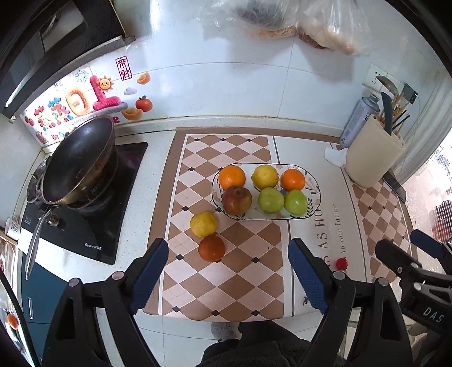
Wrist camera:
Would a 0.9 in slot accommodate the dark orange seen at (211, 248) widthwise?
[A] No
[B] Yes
A
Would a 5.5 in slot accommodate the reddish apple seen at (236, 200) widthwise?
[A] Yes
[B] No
A
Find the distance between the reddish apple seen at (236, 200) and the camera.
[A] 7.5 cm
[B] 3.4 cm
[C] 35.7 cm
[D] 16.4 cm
C
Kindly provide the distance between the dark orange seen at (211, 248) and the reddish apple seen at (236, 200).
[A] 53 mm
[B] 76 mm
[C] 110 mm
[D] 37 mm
C
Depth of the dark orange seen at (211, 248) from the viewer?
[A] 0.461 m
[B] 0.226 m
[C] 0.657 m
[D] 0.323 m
D
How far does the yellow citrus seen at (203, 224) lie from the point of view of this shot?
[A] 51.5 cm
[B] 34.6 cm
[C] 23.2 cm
B
